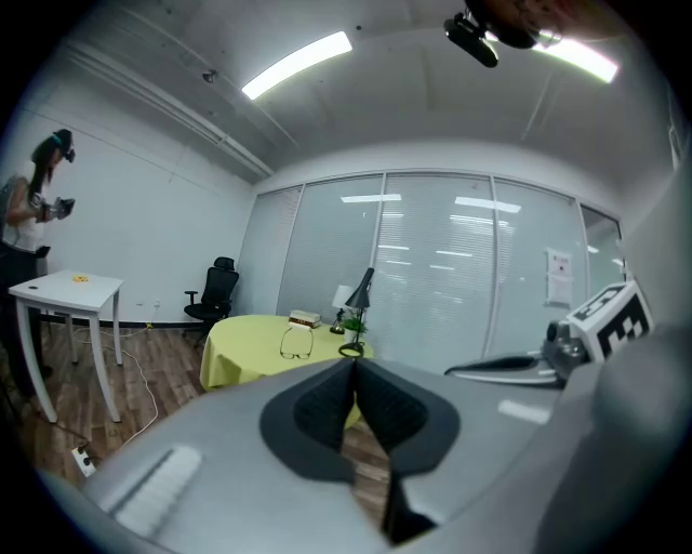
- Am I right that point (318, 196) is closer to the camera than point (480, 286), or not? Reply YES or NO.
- NO
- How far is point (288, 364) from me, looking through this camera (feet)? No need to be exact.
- About 2 feet
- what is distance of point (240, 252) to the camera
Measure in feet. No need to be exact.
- About 8 feet
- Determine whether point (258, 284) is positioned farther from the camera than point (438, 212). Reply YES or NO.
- YES
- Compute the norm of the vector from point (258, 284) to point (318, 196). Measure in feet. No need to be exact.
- About 5 feet
